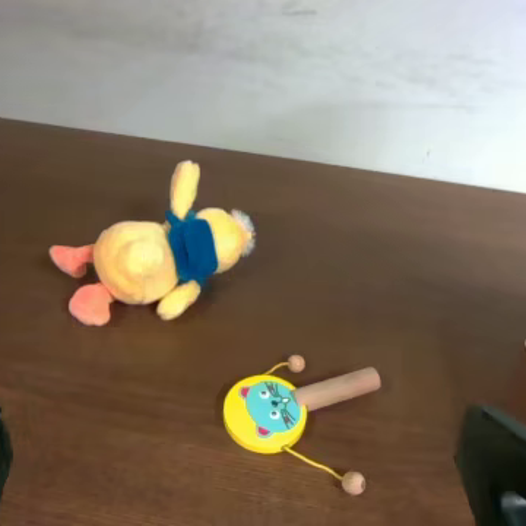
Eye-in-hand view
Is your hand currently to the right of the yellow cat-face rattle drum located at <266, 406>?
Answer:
No
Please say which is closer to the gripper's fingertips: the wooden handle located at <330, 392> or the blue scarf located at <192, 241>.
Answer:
wooden handle
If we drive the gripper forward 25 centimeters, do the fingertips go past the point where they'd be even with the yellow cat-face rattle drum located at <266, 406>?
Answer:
Yes
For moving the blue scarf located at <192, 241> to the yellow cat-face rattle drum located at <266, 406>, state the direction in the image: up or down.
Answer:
down
